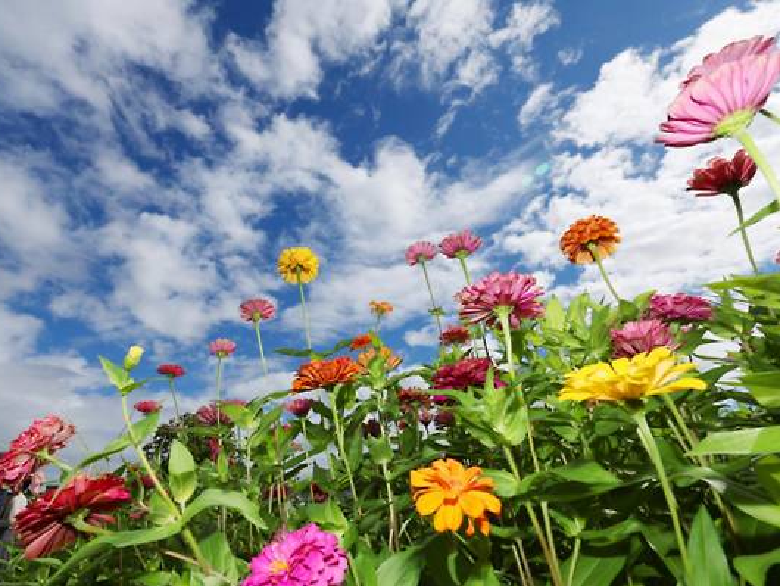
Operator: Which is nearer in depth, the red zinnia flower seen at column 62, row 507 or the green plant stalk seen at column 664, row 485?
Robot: green plant stalk
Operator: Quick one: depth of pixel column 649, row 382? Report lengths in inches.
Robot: 13.8
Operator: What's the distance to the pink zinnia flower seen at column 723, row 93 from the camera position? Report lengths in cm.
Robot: 34.4
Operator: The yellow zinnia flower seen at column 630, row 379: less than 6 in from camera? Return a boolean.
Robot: False
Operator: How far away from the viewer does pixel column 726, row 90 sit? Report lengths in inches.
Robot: 13.5
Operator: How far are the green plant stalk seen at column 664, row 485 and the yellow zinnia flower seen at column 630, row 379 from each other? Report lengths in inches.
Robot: 2.4
